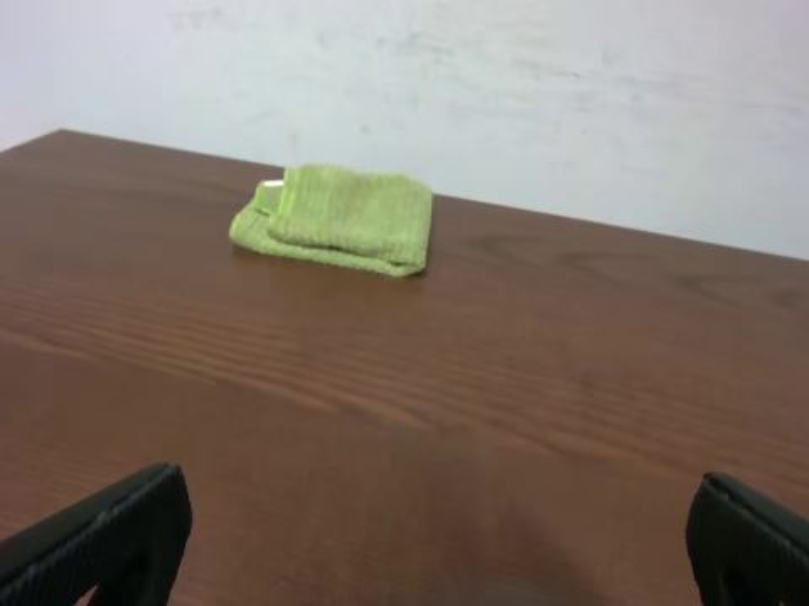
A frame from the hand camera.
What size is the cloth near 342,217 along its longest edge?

16 centimetres

